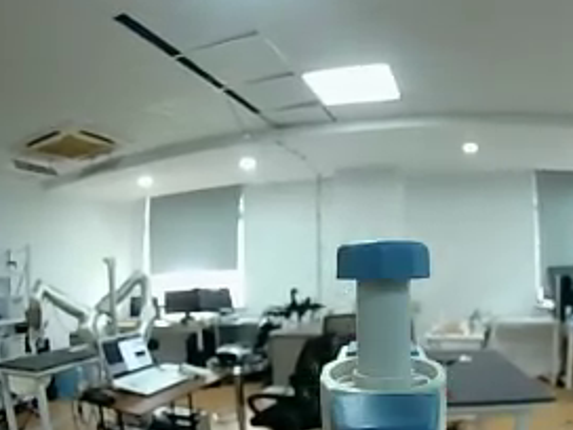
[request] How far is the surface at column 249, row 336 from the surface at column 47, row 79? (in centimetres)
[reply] ~367 centimetres.
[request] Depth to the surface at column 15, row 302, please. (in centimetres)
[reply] ~430 centimetres.
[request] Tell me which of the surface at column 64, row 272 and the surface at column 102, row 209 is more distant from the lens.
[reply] The surface at column 102, row 209.
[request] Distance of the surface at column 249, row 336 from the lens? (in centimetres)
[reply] ~515 centimetres.
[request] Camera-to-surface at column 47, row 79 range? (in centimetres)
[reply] ~263 centimetres.
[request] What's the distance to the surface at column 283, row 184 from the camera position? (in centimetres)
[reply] ~570 centimetres.
